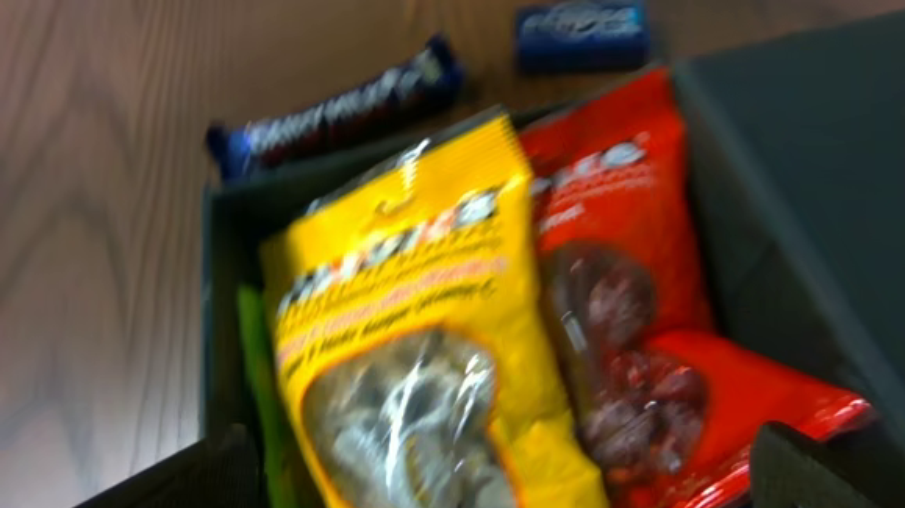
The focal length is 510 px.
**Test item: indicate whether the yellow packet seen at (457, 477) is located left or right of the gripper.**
The answer is left.

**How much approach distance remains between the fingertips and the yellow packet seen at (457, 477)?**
The yellow packet seen at (457, 477): 3.1 cm.

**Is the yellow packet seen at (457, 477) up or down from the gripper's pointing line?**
Move the gripper down.

